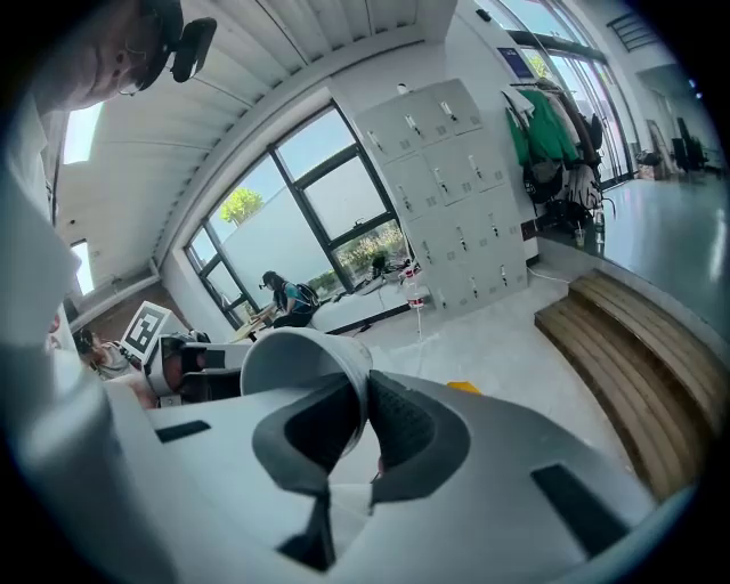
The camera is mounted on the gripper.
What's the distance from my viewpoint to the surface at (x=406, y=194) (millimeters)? 1146 millimeters
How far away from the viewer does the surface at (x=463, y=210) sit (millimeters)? 1126 millimeters
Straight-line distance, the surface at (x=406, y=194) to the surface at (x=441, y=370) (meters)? 1.307 meters
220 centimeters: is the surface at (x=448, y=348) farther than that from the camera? no
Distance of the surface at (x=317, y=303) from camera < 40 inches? no
